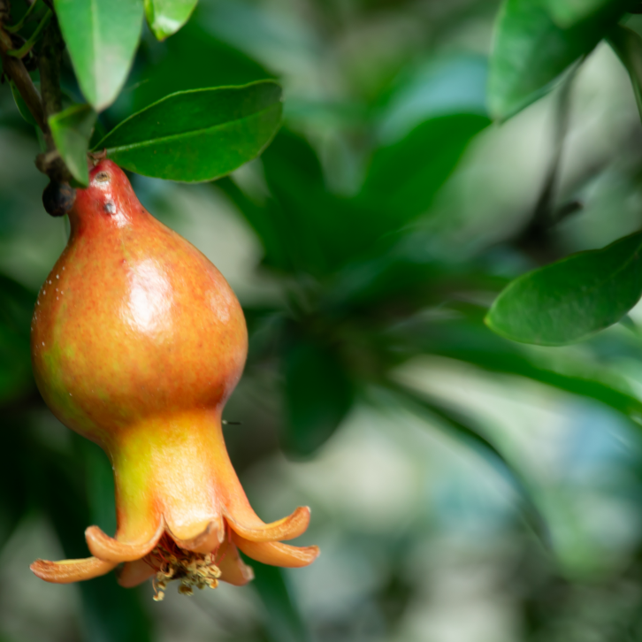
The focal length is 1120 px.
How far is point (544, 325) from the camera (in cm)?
17.2
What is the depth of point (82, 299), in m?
0.162
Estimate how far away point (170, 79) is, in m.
0.261
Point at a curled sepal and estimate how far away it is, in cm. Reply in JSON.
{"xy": [71, 569], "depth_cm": 16.2}
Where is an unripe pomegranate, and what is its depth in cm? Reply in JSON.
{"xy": [150, 394], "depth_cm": 16.2}
